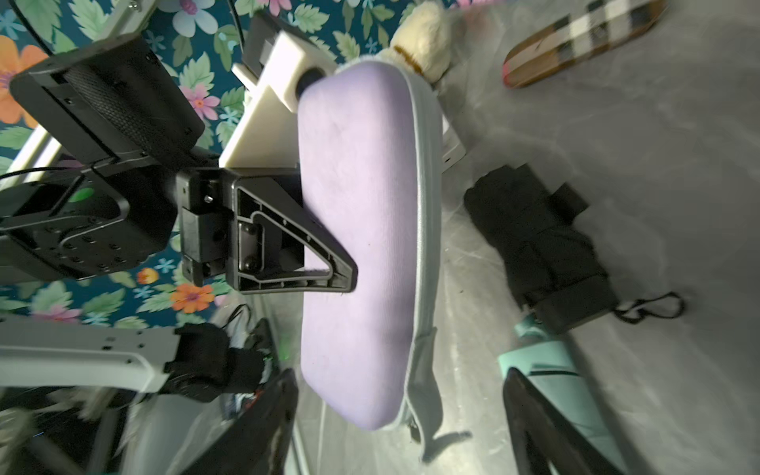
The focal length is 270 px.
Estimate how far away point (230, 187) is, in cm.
14.1
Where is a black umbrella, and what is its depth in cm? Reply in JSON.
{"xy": [538, 250], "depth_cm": 22.8}
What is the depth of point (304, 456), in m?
0.35
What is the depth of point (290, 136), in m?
0.16
